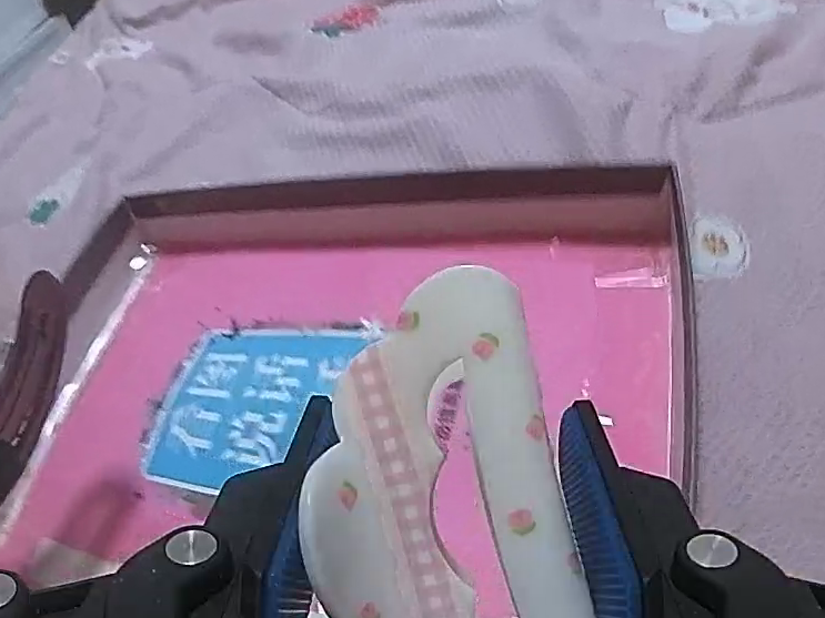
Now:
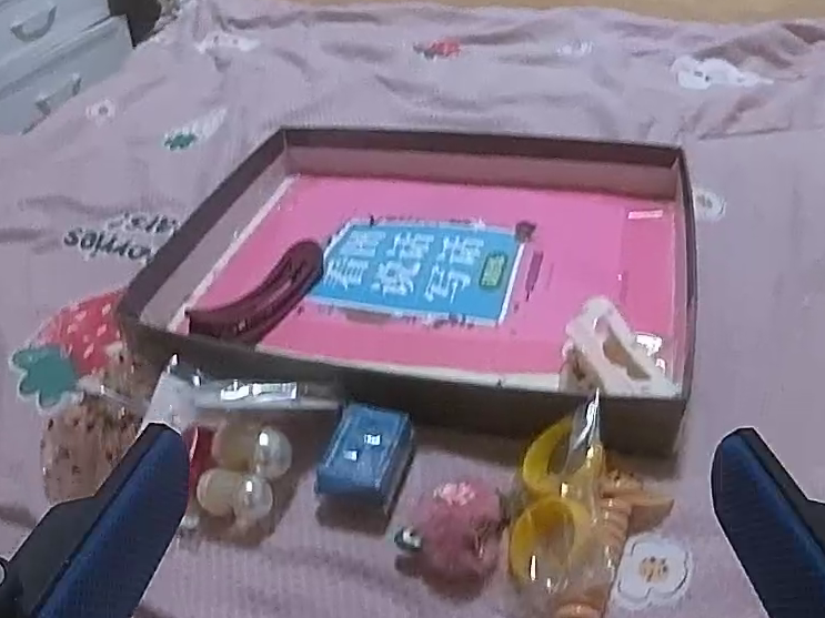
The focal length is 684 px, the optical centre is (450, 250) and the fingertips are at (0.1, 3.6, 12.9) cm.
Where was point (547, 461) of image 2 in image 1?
out of view
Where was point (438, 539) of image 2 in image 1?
out of view
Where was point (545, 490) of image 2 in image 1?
out of view
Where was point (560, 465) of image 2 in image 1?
out of view
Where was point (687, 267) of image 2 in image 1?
[685, 386]
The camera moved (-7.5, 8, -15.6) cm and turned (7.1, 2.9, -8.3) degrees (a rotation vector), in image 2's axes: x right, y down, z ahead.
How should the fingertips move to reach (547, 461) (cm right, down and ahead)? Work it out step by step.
Match in image 1: out of view, so can't triangulate
Depth ~ 27.5 cm
Right of the camera ~ 4.1 cm
Down from the camera ~ 8.8 cm
Offset = (right, down, depth) - fingertips = (4.1, 8.8, 27.5) - (0.1, 3.6, 12.9) = (4.0, 5.2, 14.6) cm
If I closed now, would that point be between the fingertips? no
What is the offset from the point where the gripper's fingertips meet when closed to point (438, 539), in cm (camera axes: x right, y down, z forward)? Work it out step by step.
Match in image 1: out of view, so can't triangulate
Depth ~ 23.8 cm
Right of the camera ~ -0.5 cm
Down from the camera ~ 10.8 cm
Offset = (right, down, depth) - fingertips = (-0.5, 10.8, 23.8) - (0.1, 3.6, 12.9) = (-0.6, 7.2, 10.9) cm
If I closed now, would that point be between the fingertips? no
